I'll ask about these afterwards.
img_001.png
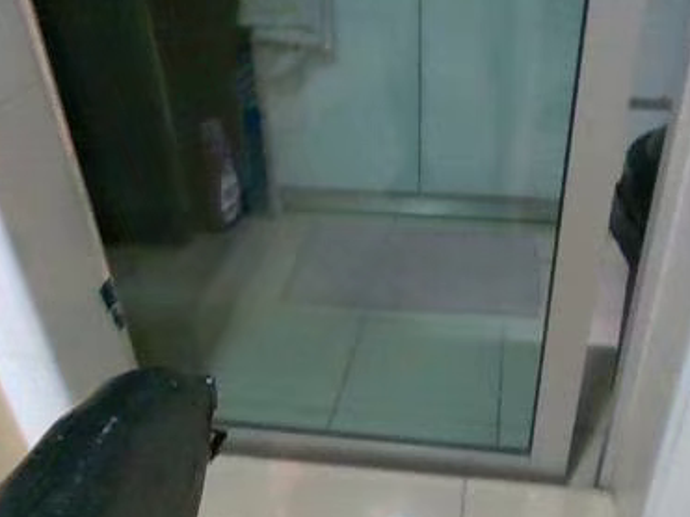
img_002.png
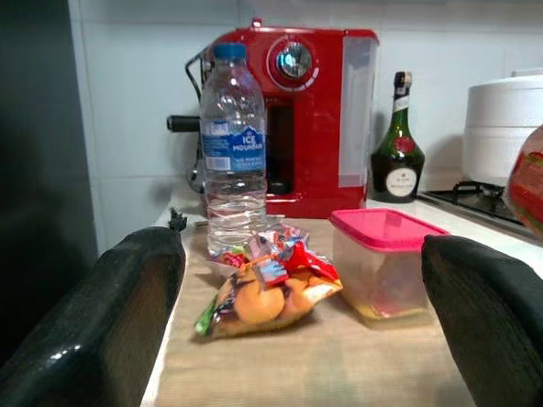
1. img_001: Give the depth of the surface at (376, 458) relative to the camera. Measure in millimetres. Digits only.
984
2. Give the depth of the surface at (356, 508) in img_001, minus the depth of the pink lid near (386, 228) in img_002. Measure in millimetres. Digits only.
659
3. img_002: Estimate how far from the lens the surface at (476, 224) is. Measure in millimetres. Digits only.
546
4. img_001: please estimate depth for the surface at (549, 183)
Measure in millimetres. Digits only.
784
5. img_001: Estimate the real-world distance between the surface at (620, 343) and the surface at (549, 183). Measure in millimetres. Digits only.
205
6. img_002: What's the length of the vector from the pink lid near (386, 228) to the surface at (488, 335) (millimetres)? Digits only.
206
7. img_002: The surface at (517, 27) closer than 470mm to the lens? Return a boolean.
false
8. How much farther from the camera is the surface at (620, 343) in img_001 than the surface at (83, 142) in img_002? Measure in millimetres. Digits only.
181
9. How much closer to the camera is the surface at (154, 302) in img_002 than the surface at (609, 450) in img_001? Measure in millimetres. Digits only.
781
